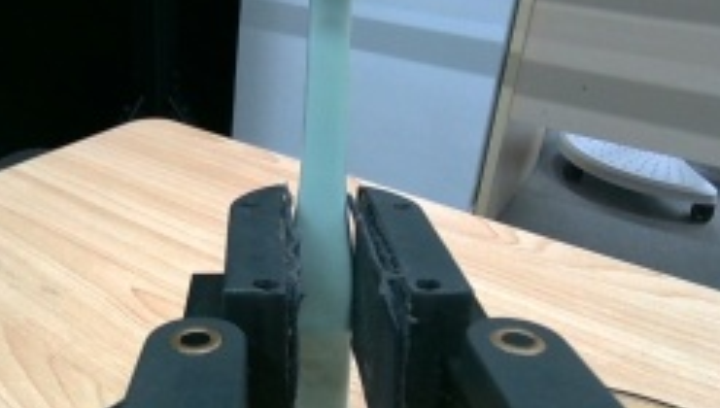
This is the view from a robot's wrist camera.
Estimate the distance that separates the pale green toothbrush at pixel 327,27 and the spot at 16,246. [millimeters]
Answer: 274 millimeters
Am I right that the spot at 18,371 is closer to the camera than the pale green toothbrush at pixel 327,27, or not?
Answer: no
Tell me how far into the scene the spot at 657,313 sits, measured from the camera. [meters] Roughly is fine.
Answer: 0.33 meters
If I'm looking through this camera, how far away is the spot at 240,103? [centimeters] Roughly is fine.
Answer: 164 centimeters
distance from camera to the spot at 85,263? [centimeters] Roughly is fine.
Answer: 30 centimeters
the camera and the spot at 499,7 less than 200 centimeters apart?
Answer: yes
